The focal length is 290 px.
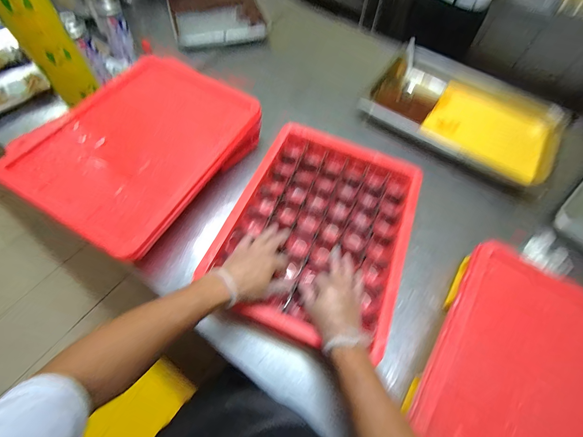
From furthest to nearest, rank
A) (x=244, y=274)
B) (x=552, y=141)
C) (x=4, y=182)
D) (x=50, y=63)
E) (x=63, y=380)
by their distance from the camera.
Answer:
(x=552, y=141)
(x=50, y=63)
(x=4, y=182)
(x=244, y=274)
(x=63, y=380)

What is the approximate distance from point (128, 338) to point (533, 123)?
1.136m

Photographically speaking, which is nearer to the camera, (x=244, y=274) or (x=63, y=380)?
(x=63, y=380)

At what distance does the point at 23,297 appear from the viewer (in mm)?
1537

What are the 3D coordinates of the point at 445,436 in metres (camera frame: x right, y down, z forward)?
(0.227, 0.320, 0.437)

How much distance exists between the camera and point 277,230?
56.9 centimetres

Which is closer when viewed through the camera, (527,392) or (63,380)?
(63,380)

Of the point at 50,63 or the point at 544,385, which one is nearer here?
the point at 544,385

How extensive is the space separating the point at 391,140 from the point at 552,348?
1.983 feet

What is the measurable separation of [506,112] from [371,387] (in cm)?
92.1

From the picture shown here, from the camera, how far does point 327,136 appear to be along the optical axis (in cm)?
73.4

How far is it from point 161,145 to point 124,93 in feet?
0.652

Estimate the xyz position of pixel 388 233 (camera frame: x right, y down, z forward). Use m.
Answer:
(0.218, 0.031, 0.643)

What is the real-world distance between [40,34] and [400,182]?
2.823ft

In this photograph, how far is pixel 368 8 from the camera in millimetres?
1915

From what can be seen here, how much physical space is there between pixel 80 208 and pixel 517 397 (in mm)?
840

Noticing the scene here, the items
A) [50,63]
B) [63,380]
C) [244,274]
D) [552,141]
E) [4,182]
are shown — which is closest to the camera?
[63,380]

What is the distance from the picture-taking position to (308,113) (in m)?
0.886

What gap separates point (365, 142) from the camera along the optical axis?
862 mm

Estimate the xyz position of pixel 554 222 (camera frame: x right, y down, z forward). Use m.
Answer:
(0.659, 0.009, 0.711)

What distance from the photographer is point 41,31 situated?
0.605m

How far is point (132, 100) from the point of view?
0.692m

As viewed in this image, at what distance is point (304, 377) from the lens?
1.743 ft
